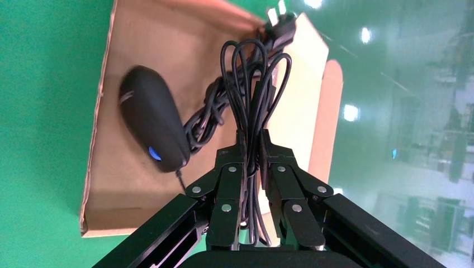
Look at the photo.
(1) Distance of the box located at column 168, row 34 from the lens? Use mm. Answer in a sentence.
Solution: The box located at column 168, row 34 is at a depth of 271 millimeters.
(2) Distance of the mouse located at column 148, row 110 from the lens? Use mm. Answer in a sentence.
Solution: The mouse located at column 148, row 110 is at a depth of 233 millimeters.
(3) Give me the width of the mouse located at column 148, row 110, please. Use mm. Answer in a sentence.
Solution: A gripper closing on the mouse located at column 148, row 110 needs an opening of about 51 millimeters.
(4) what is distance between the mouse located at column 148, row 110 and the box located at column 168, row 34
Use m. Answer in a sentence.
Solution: In the real scene, the mouse located at column 148, row 110 and the box located at column 168, row 34 are separated by 0.097 meters, point to point.
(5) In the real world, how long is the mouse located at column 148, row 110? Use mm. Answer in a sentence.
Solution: The true length of the mouse located at column 148, row 110, not its pixel size, is 112 millimeters.
